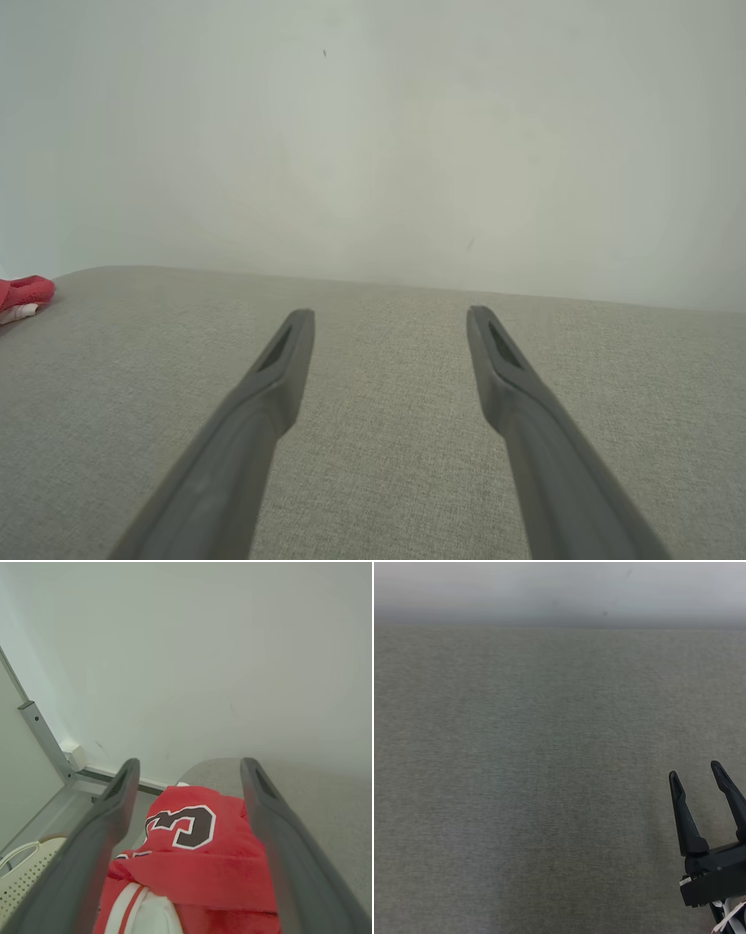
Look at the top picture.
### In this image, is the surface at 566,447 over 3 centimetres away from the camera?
yes

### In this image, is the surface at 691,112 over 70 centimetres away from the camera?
no

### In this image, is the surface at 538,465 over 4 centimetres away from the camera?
yes

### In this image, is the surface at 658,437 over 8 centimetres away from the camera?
yes

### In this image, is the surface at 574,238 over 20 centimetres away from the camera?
yes

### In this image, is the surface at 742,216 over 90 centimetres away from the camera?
no

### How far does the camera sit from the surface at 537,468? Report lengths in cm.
around 6.4 centimetres

